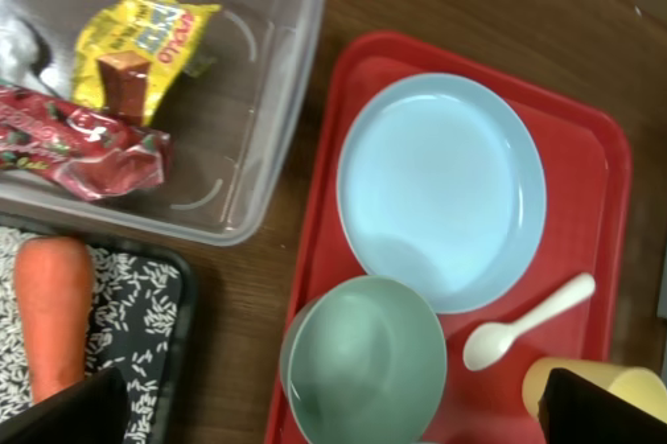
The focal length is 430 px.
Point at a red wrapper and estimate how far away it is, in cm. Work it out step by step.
Position in the image: (49, 132)
Edge pixels: (47, 180), (71, 103)
Span in pixels = √((71 − 47)² + (180 − 103)²) = 81 px
Actual span ≈ 4.7 cm
Depth = focal length × actual span / span in pixels = 430 × 4.7 / 81 = 25.0 cm
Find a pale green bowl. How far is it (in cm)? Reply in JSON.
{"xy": [365, 368], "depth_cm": 32.3}
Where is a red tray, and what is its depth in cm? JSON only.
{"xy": [313, 238], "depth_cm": 31.3}
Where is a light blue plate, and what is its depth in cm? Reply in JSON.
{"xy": [443, 186], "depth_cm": 34.9}
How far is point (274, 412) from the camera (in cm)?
29.3
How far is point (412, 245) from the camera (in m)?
0.339
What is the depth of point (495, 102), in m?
0.353
